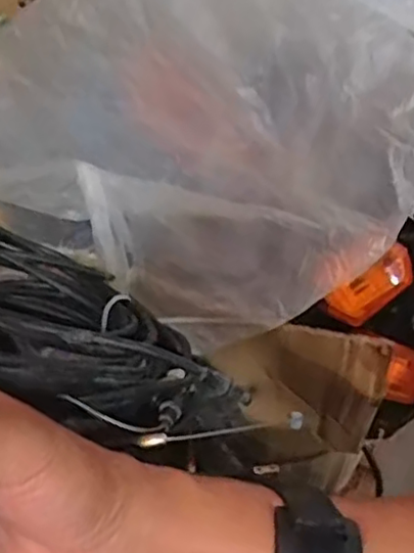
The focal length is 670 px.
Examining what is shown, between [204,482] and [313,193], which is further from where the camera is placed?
[313,193]

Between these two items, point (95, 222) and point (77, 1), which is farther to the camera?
point (77, 1)

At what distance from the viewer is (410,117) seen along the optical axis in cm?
44.7

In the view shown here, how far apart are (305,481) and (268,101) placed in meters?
0.346

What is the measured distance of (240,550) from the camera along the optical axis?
26.3 cm

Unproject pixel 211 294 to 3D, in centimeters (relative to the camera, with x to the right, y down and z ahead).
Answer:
(0.3, 1.3, 47.0)

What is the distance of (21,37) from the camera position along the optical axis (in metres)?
0.559

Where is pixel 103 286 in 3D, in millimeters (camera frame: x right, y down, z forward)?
(-72, 8, 467)

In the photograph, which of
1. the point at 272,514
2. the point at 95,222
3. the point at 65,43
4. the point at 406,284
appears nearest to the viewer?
the point at 272,514

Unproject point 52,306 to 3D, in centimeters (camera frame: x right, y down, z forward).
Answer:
(-10.7, 2.1, 46.3)

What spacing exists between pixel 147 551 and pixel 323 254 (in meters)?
0.245

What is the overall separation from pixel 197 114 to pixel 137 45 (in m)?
0.073

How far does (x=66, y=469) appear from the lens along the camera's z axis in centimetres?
23.2

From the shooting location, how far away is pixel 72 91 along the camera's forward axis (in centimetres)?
57.1

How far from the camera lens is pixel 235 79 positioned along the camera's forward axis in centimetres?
50.6

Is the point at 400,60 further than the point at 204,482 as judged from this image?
Yes

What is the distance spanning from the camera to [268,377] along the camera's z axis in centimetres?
48.9

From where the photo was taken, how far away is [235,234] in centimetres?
46.1

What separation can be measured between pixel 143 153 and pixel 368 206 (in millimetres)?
189

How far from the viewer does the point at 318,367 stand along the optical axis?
0.468 metres

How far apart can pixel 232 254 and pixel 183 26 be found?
0.185 m

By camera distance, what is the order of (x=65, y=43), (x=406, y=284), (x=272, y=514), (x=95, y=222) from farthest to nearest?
(x=65, y=43) > (x=406, y=284) > (x=95, y=222) > (x=272, y=514)

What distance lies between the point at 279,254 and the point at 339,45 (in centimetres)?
14.3
